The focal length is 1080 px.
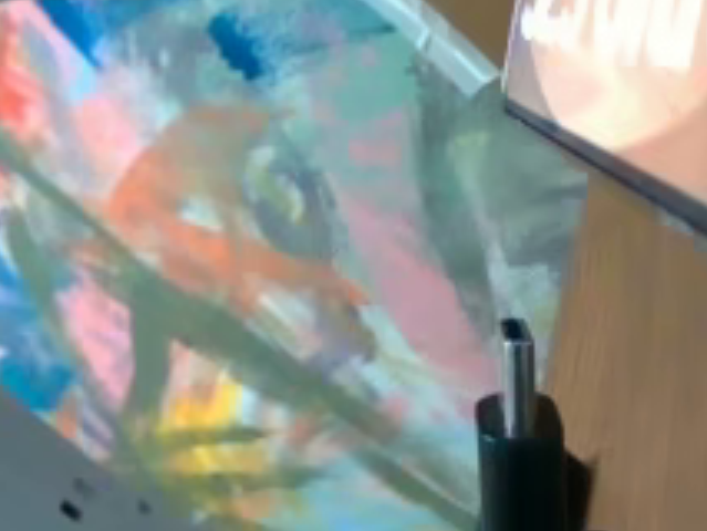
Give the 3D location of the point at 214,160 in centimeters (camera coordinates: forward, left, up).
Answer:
(104.7, 12.7, 10.0)

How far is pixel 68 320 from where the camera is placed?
126.5cm

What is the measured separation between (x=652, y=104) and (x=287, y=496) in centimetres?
132.1

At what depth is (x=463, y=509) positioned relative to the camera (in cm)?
125.8

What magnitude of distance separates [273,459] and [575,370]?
70.9 cm

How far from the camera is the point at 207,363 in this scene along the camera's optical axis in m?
1.239

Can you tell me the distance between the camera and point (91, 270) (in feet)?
3.935

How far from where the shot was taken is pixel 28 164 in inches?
44.29

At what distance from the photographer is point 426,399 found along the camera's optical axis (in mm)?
1163

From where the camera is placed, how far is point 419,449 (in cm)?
121.9

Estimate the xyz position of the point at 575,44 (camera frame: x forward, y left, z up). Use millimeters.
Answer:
(86, -18, 18)

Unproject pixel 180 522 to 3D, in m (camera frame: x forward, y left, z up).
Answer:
(0.390, 0.058, -0.089)

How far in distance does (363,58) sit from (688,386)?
474mm

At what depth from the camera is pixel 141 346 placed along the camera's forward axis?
125.7cm

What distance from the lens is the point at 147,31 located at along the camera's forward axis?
0.976 metres

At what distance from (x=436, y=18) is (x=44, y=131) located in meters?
0.433

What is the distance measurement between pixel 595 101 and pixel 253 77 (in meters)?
0.912
